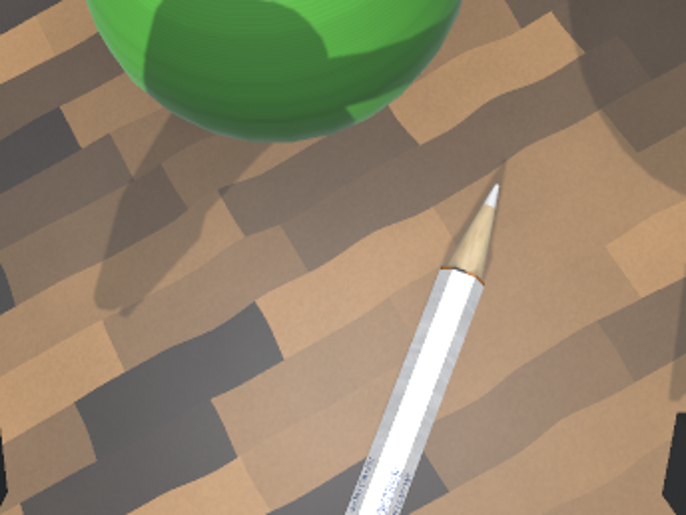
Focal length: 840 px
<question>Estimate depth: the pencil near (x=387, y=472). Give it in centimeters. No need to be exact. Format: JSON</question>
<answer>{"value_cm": 14}</answer>
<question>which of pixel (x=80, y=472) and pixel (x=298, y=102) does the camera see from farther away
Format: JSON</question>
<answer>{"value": "pixel (x=80, y=472)"}</answer>
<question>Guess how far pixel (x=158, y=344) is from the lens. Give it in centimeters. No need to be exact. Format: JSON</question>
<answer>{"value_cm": 16}</answer>
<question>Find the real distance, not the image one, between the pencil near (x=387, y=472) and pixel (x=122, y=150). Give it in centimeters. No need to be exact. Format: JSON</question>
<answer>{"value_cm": 8}</answer>
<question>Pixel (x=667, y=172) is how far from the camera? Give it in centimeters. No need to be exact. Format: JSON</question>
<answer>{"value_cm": 16}</answer>
